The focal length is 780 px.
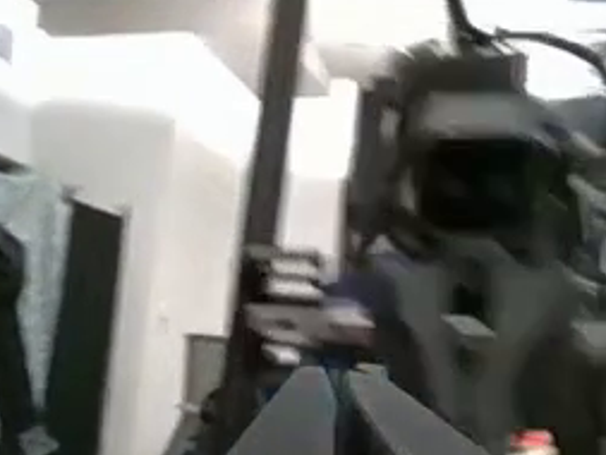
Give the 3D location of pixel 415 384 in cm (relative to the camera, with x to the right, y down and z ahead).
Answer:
(3.7, 5.2, 25.7)

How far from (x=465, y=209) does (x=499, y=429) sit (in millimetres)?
90

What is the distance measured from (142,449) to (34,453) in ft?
12.23

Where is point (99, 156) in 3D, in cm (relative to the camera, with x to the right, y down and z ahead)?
(-123.6, -42.3, 468.9)

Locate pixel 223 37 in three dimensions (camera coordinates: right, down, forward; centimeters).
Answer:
(-47.1, -111.0, 462.2)

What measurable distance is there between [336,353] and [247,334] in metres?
0.04

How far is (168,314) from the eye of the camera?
458.9 cm

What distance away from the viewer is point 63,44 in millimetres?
4890

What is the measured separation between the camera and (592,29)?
315.3 cm

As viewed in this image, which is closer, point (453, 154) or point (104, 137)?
point (453, 154)

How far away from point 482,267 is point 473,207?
2.4 cm

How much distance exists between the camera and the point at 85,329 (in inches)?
163.51

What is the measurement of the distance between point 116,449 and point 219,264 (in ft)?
4.39

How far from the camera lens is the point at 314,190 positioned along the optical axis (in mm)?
4783

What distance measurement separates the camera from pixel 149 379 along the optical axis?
443.5 centimetres

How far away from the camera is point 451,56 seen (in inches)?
13.65

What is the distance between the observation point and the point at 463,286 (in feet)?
0.96

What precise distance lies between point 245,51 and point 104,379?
82.58 inches

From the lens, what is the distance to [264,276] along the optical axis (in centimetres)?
31.7
